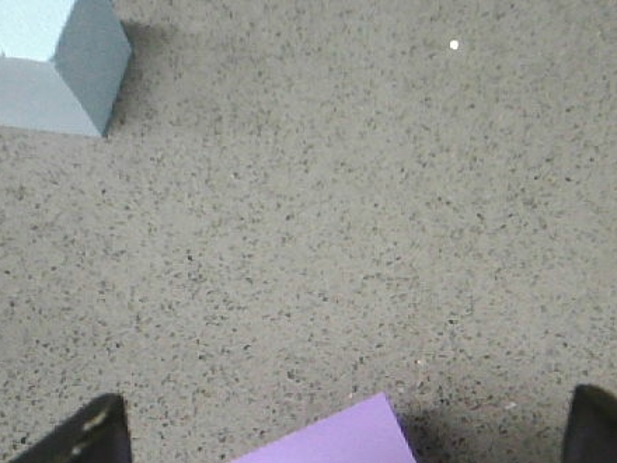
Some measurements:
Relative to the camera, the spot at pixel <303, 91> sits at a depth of 15.0in.
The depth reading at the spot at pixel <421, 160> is 14.0in.
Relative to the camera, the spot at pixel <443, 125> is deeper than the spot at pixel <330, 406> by 2.4in.
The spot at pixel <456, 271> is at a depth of 12.9in.
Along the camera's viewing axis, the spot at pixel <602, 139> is 13.9in out.
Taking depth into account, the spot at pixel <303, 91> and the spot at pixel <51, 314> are 6.8in apart.
